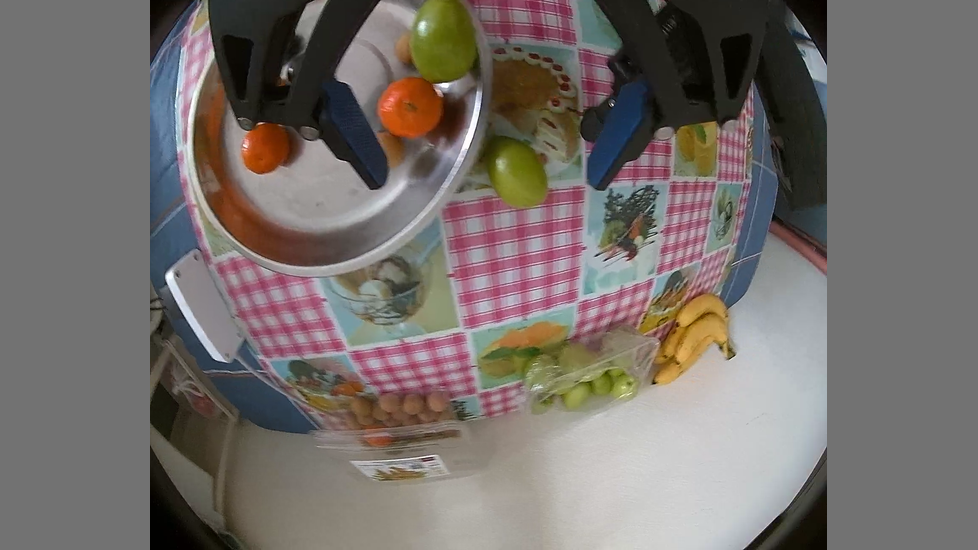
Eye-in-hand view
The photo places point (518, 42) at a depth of 14.2 centimetres.
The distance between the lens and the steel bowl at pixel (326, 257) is 15.5 centimetres.
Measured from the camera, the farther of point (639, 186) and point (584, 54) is point (639, 186).
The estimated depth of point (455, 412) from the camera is 31.7 centimetres.
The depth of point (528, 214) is 21.0 centimetres.
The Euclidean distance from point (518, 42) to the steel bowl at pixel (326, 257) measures 21.0 centimetres.
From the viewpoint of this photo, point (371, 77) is 13.3 centimetres away.
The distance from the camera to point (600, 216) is 22.8 centimetres.
